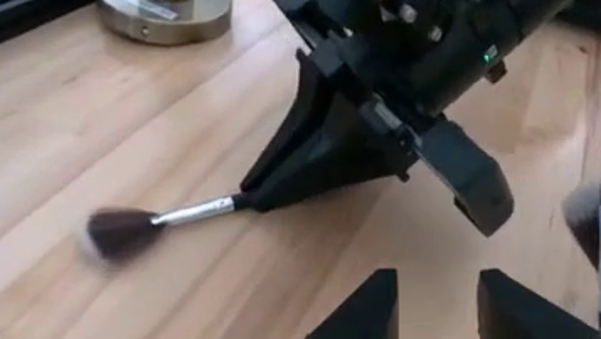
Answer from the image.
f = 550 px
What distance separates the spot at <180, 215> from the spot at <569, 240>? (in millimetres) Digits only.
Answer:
212
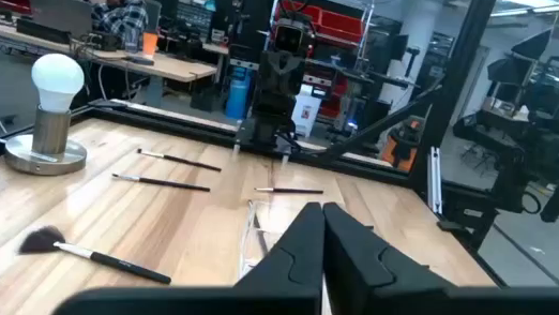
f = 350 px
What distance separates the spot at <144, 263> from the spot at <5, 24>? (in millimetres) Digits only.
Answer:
2319
